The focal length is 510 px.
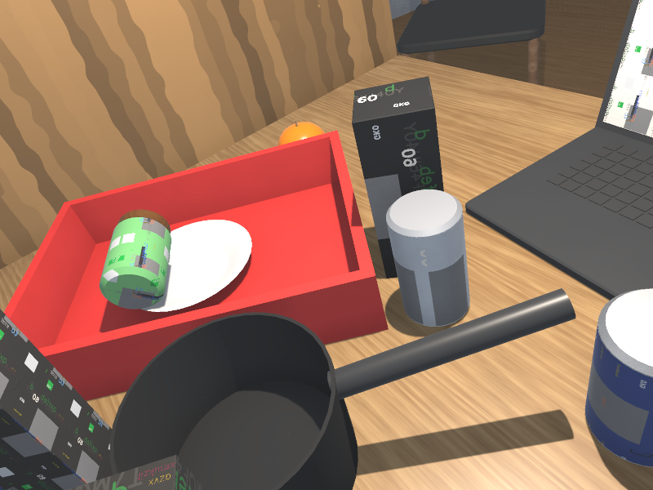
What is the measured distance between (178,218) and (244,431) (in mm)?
383

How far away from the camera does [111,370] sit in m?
0.507

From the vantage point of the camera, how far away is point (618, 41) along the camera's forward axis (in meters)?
2.301

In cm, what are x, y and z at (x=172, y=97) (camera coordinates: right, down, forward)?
(-25.2, -24.2, 83.9)

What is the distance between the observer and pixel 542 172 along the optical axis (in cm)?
62.4

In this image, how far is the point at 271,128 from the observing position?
92.7 cm

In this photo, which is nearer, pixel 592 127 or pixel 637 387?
pixel 637 387

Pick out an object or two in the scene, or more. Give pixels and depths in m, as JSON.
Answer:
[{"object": "pot", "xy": [278, 396], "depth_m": 0.475}, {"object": "can", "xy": [430, 256], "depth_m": 0.435}, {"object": "plate", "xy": [202, 262], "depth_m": 0.655}, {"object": "box", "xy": [396, 149], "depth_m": 0.459}]

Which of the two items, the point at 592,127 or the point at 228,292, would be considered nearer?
the point at 228,292

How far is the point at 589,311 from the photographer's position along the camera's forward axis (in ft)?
1.544

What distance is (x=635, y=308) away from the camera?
13.09 inches

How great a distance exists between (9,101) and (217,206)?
318 mm

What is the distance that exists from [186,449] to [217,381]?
0.206ft

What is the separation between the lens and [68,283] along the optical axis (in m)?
0.666

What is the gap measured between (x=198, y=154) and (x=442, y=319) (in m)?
0.587

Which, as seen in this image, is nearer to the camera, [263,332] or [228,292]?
[263,332]

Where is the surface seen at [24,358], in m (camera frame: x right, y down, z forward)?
(-0.225, 0.085, 0.382)

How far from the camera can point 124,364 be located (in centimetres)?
50.4
